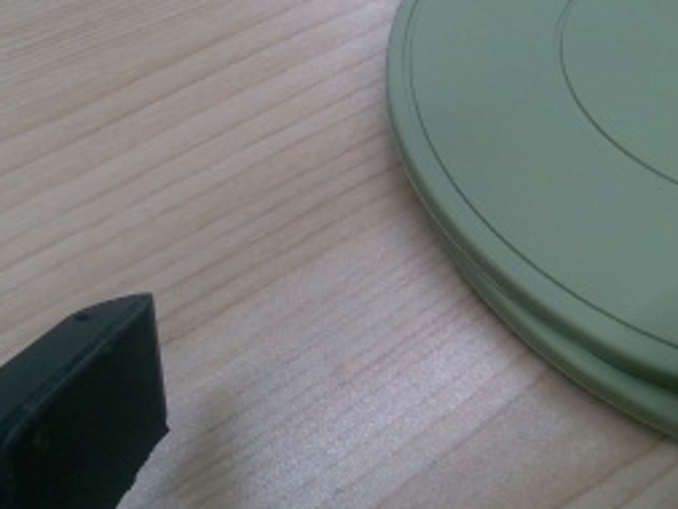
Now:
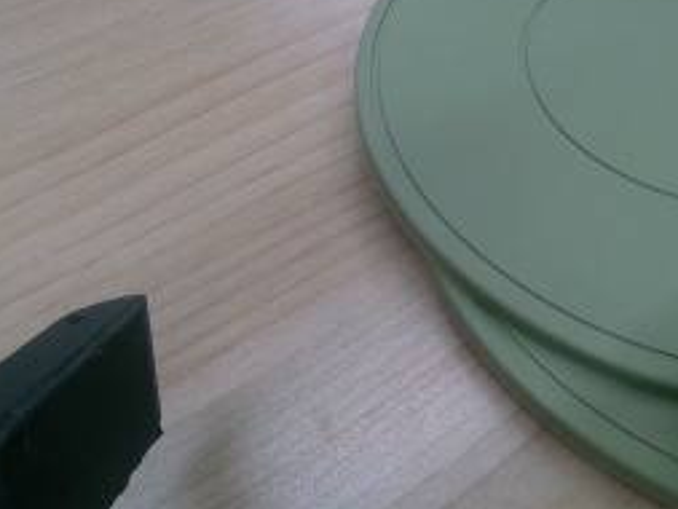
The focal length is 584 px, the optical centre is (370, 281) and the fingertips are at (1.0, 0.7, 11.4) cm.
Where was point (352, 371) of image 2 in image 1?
[362, 319]
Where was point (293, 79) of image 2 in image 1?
[294, 44]
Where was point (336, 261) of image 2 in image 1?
[343, 216]
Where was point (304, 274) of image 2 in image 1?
[312, 229]
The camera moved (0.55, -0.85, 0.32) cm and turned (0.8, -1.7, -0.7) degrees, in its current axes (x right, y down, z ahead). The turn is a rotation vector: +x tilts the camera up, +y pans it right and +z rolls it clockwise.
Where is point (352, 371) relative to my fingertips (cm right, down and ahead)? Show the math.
In image 1: (362, 319)
Lens distortion: small
Without the rotation = (362, 319) rotated by (-0.8, 1.7, 0.7) degrees = (379, 327)
Disparity in y = 327 - 371 = -44 px
Pixels from centre = 327 - 281 = 46 px
Depth = (focal length · move down - pixels from centre · move ahead) / disparity = (584 · (-0.85) - 46 · 0.32) / (-44) = (-496.4 - 14.72) / (-44) = -511.12 / (-44) = 11.6 cm
Right of the camera = (x - centre x) · depth / focal length = (352 - 370) · 11.6 / 584 = -0.4 cm
Down from the camera = (y - centre y) · depth / focal length = (371 - 281) · 11.6 / 584 = 1.8 cm
From the fingertips = (right, down, depth) - fingertips = (-0.4, 1.8, 11.6) - (1.0, 0.7, 11.4) = (-1.4, 1.1, 0.2) cm
Between the fingers? maybe
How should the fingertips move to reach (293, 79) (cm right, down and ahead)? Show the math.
In image 1: (294, 44)
Lens distortion: small
Without the rotation = (294, 44) rotated by (-0.8, 1.7, 0.7) degrees = (315, 53)
Disparity in y = 53 - 79 = -26 px
Pixels from centre = 53 - 281 = -228 px
Depth = (focal length · move down - pixels from centre · move ahead) / disparity = (584 · (-0.85) - (-228) · 0.32) / (-26) = (-496.4 - (-72.96)) / (-26) = -423.44 / (-26) = 16.3 cm
Right of the camera = (x - centre x) · depth / focal length = (293 - 370) · 16.3 / 584 = -2.1 cm
Down from the camera = (y - centre y) · depth / focal length = (79 - 281) · 16.3 / 584 = -5.6 cm
From the fingertips = (right, down, depth) - fingertips = (-2.1, -5.6, 16.3) - (1.0, 0.7, 11.4) = (-3.1, -6.3, 4.9) cm
Between the fingers? no
